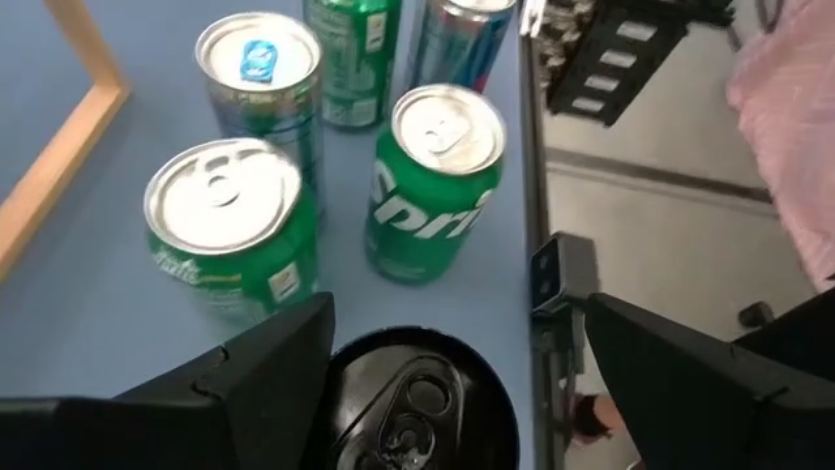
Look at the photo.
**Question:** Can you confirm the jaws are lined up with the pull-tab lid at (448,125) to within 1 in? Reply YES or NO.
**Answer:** NO.

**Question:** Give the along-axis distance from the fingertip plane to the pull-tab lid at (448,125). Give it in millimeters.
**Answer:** 107 mm.

